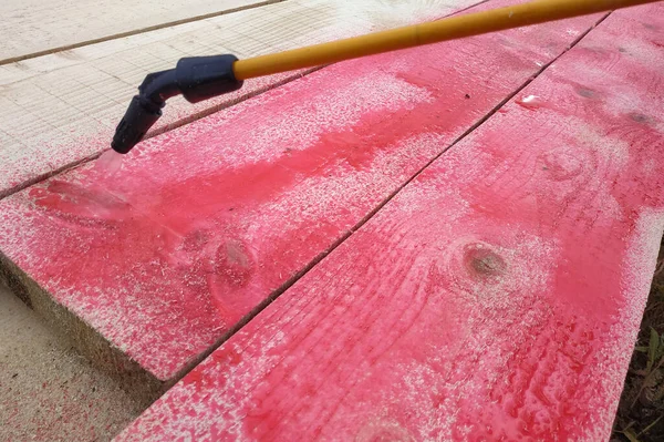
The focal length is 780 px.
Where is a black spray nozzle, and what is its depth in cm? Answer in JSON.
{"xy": [170, 85], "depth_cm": 40.5}
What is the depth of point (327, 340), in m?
0.39
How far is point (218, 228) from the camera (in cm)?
44.8
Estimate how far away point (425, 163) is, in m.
0.53
